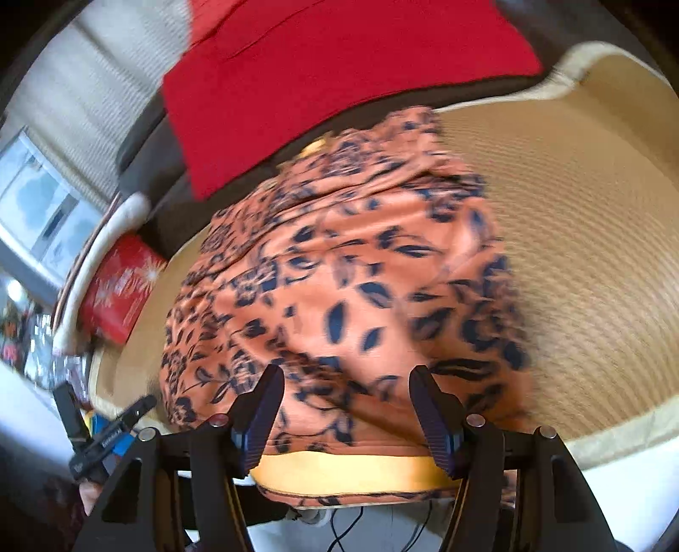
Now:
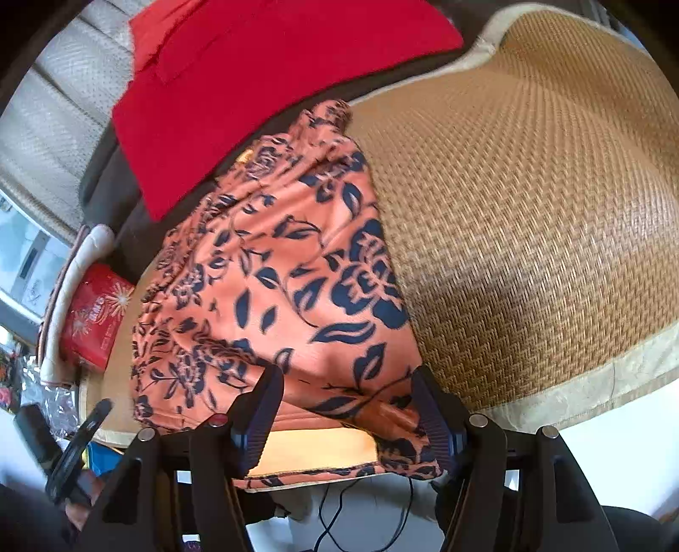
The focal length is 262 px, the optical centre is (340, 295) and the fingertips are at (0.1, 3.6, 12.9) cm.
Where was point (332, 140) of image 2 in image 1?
[440, 153]
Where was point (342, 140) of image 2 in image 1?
[452, 155]
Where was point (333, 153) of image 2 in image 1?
[444, 167]
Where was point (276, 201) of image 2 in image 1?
[379, 207]
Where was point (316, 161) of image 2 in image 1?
[422, 172]
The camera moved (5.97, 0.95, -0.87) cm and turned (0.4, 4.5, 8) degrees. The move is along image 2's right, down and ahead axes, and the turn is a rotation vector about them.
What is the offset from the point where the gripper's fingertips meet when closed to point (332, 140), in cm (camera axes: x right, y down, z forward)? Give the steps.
In image 1: (440, 153)
Lens distortion: too large to triangulate
Estimated depth ~ 25.2 cm
Right of the camera ~ -0.8 cm
Down from the camera ~ -17.1 cm
Offset = (right, down, depth) - fingertips = (-0.8, -17.1, 25.2) - (0.1, 3.6, 12.9) = (-0.9, -20.7, 12.3) cm
Between the fingers? no
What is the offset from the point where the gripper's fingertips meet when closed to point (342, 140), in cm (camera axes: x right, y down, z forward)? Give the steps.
In image 1: (452, 155)
Lens distortion: too large to triangulate
Estimated depth ~ 24.8 cm
Right of the camera ~ 0.3 cm
Down from the camera ~ -16.8 cm
Offset = (right, down, depth) - fingertips = (0.3, -16.8, 24.8) - (0.1, 3.6, 12.9) = (0.2, -20.4, 11.9) cm
Between the fingers? no
